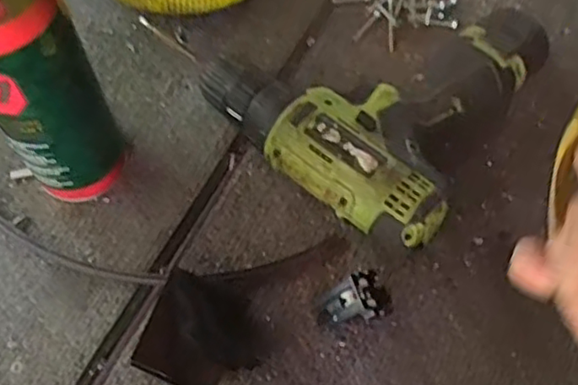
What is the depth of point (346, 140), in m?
0.409
